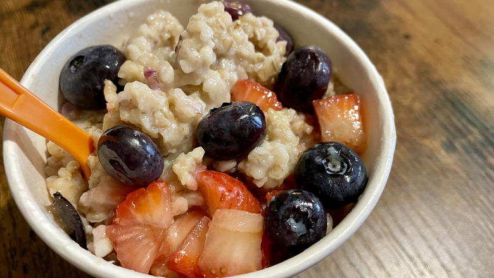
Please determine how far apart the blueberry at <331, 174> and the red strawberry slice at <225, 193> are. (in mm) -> About 25 millimetres.
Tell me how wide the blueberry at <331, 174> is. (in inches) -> About 0.7 inches.
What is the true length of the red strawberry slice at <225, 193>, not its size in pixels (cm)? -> About 1.7 centimetres.
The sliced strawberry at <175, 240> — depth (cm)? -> About 12.5 centimetres.
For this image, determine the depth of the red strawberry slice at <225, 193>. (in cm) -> About 12.5 centimetres.
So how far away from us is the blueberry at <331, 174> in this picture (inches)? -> About 5.0 inches.
